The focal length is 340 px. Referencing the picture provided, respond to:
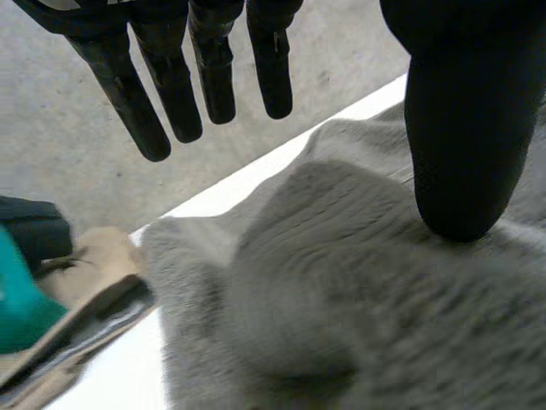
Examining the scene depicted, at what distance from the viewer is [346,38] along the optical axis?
0.643 meters

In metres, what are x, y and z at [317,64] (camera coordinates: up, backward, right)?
(0.274, -0.639, 0.084)

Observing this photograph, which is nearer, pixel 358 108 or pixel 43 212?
pixel 43 212

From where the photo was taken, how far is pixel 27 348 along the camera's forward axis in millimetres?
233

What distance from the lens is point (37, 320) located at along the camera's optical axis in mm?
233

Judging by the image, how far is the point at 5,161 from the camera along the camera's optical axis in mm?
543

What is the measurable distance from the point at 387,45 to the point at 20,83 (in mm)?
658

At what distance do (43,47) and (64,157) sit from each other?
173 millimetres

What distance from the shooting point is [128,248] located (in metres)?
0.290

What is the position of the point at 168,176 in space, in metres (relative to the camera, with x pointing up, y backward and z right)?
(0.058, -0.611, -0.192)

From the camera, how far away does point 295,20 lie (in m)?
0.612

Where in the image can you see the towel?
[341, 300]

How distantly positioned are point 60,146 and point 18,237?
34.3 cm

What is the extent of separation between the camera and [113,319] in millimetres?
237

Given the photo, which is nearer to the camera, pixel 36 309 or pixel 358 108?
pixel 36 309

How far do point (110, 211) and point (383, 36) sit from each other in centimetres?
62.0

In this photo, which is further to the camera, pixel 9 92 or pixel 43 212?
pixel 9 92

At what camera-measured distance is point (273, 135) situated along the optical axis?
645 millimetres
